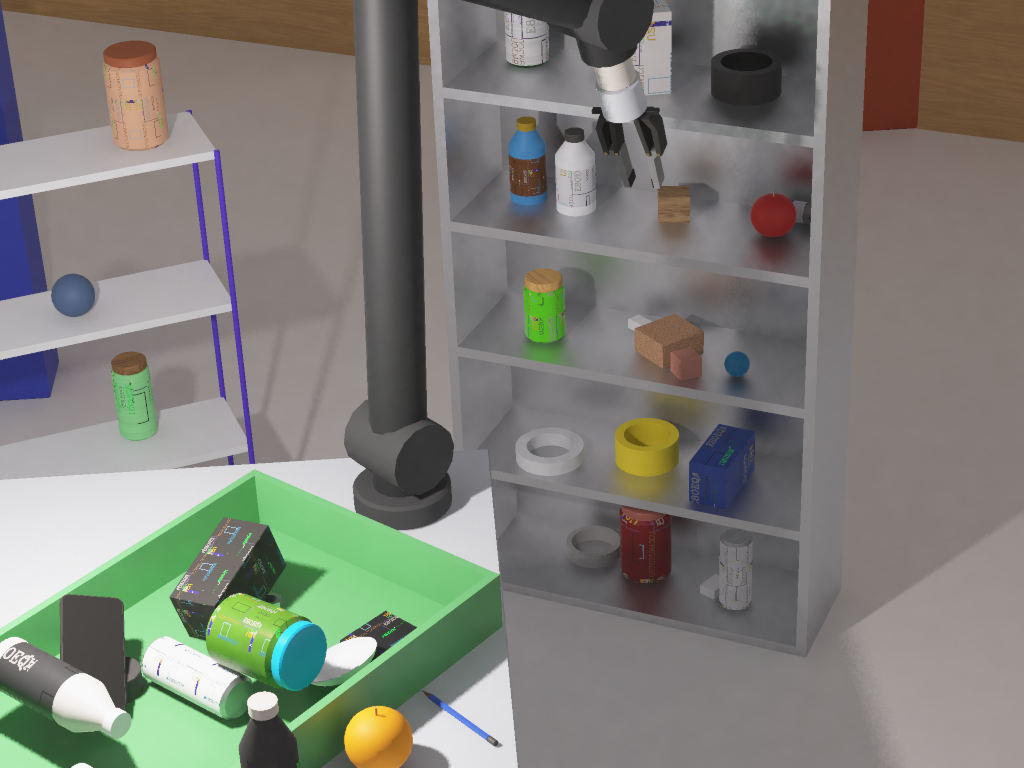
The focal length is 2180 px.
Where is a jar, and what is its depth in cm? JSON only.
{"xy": [266, 642], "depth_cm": 238.0}
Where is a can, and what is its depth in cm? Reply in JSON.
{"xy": [197, 678], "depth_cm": 244.5}
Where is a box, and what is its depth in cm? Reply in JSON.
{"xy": [227, 572], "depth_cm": 254.9}
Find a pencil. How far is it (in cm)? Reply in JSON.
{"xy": [462, 719], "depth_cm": 243.2}
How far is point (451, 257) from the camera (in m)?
3.425
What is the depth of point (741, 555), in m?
3.551
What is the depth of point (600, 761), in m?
3.321
